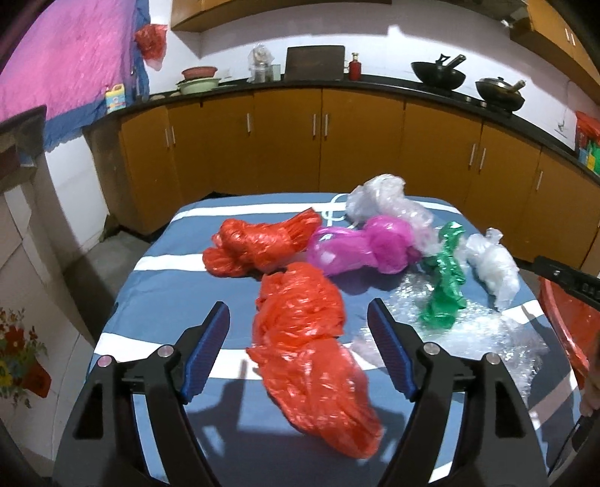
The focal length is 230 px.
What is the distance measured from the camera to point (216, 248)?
0.816 ft

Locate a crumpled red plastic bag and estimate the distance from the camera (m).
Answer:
(303, 336), 0.133 m

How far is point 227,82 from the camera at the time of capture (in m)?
1.541

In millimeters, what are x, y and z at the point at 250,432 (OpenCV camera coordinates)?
(-35, 134, 120)

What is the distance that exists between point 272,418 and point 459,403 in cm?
15.2

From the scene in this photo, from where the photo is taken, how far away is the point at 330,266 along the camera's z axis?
0.740ft

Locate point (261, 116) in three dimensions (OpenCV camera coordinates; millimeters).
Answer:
(-200, -668, 1074)

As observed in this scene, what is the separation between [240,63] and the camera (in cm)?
141.5

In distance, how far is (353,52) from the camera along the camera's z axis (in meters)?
1.116

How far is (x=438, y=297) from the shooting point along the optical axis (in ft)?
0.590

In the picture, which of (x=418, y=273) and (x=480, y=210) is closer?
(x=418, y=273)

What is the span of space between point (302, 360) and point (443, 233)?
200 millimetres

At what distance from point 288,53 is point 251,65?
0.926 feet

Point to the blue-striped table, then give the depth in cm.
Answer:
(157, 269), 25.4 cm

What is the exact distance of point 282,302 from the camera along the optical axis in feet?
0.492

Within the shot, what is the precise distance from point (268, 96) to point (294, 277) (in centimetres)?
114.5

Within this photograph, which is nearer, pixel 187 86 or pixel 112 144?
pixel 112 144

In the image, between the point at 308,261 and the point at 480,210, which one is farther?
the point at 480,210

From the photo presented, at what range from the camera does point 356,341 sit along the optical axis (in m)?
0.185
